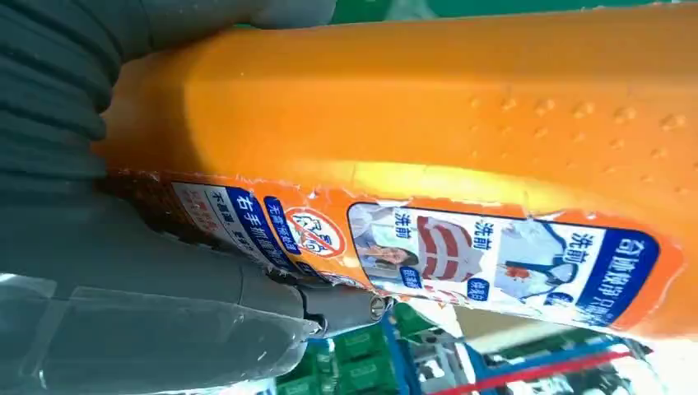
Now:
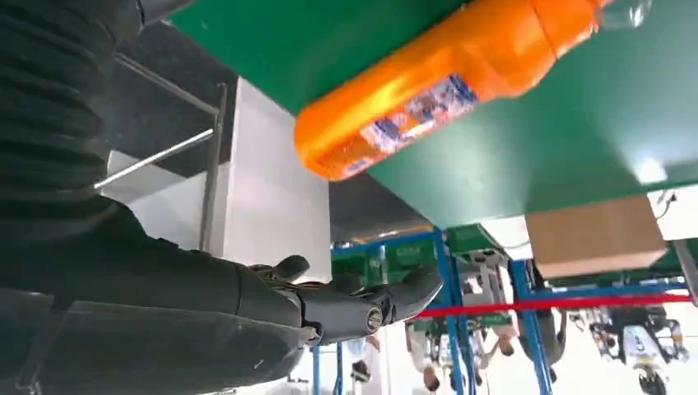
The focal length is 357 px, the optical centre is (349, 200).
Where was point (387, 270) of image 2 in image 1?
[337, 364]
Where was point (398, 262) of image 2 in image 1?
[348, 353]
